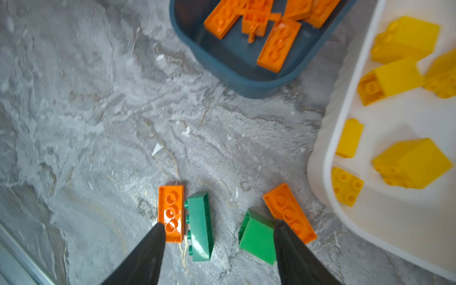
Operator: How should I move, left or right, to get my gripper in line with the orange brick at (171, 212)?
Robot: left
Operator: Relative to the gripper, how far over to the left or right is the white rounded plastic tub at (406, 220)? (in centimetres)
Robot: 20.8 to the right
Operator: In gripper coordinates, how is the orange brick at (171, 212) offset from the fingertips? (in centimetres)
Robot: 5.7 to the left, 8.5 down, 8.4 forward
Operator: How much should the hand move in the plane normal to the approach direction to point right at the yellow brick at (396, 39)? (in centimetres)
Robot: 19.9 to the right, 10.1 up
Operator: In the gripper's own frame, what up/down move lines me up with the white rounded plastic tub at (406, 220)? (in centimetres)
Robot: 6.4 down
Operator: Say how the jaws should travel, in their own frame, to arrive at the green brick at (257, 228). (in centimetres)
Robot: 4.5 to the right, 6.9 down, 5.0 forward
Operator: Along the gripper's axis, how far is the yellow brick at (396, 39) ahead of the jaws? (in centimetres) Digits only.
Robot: 13.7
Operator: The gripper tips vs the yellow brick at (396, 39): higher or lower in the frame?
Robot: lower
